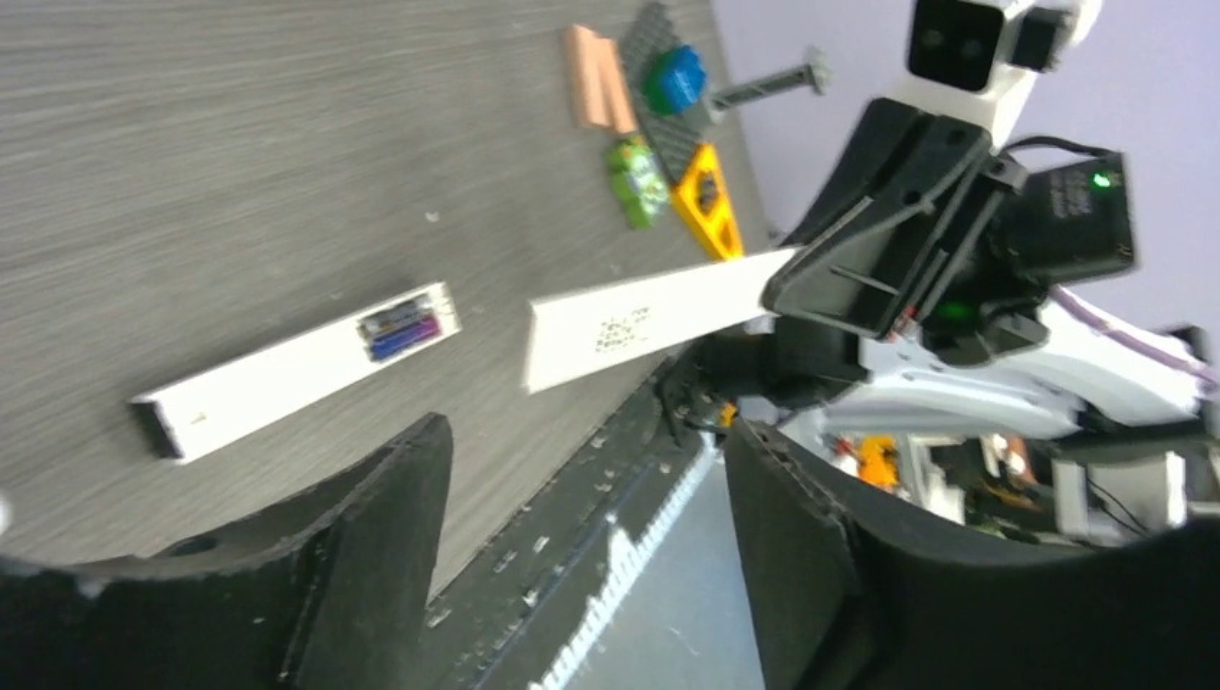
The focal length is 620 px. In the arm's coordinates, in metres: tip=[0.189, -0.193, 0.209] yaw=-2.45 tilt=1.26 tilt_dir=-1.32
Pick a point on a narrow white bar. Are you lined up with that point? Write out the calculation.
Narrow white bar: pixel (222, 403)
Going straight down, the gripper lands at: (255, 432)
Error right in the image ≈ -0.014 m
Error up in the image ≈ 0.011 m
Image right, in the arm's axes = (cos(yaw), sin(yaw)) = (cos(-2.45), sin(-2.45)) = (-0.770, -0.638)
Image up, in the arm's axes = (-sin(yaw), cos(yaw)) = (0.638, -0.770)
Move = error right × image right + error up × image up = -0.014 × (-0.770, -0.638) + 0.011 × (0.638, -0.770) = (0.018, 0.000) m
Target = tip + move = (0.189, -0.193) + (0.018, 0.000) = (0.207, -0.193) m
Distance to move = √(0.018² + 0.000²) = 0.018 m
Lined up (within 0.02 m)? 0.018 < 0.02, so yes
